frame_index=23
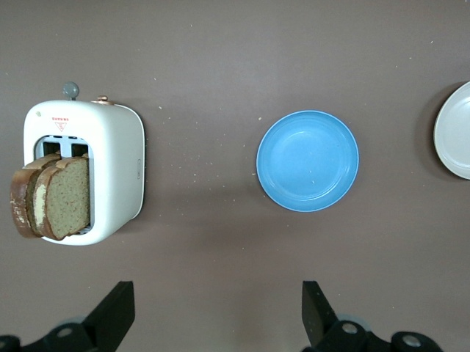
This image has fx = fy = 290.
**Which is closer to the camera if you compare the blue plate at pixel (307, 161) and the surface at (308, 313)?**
Looking at the blue plate at pixel (307, 161) and the surface at (308, 313), the camera sits closer to the surface at (308, 313).

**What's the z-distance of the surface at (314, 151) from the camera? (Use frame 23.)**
The surface at (314, 151) has a depth from the camera of 56.4 cm.

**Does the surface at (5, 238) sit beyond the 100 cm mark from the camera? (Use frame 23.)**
No

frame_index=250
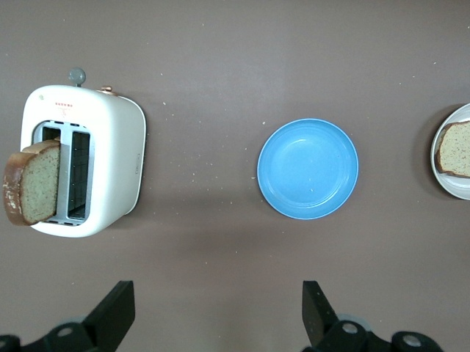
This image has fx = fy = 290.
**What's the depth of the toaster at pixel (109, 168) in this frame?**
From the lens, the toaster at pixel (109, 168) is about 41.4 cm away.

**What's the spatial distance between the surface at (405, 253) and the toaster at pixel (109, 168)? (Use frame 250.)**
Between the surface at (405, 253) and the toaster at pixel (109, 168), the distance is 61.0 cm.

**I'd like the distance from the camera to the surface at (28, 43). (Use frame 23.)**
The camera sees the surface at (28, 43) at a depth of 53.9 cm.

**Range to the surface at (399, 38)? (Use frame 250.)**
The surface at (399, 38) lies at roughly 54.3 cm from the camera.

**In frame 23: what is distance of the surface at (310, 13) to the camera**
The estimated depth of the surface at (310, 13) from the camera is 52.6 cm.

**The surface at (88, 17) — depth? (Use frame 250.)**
The surface at (88, 17) has a depth from the camera of 52.3 cm.

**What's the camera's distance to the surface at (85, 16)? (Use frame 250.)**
Relative to the camera, the surface at (85, 16) sits at a depth of 52.3 cm.

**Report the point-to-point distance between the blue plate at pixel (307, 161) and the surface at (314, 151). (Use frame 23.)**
The actual distance between the blue plate at pixel (307, 161) and the surface at (314, 151) is close to 2.3 cm.

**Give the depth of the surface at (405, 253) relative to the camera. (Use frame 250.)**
The scene depth at the surface at (405, 253) is 61.1 cm.

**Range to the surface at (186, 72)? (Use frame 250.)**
The surface at (186, 72) has a depth from the camera of 54.3 cm.

